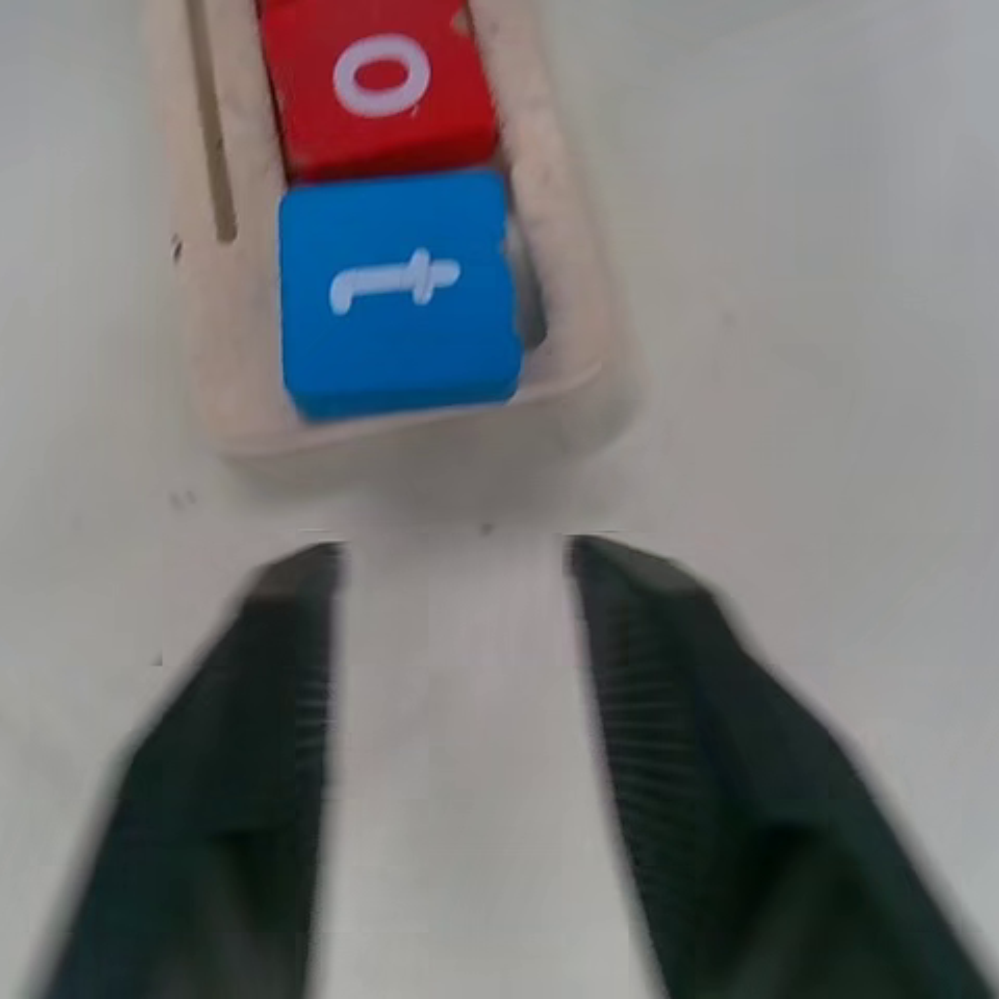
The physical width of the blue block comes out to 0.033m.
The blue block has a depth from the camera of 0.117m.
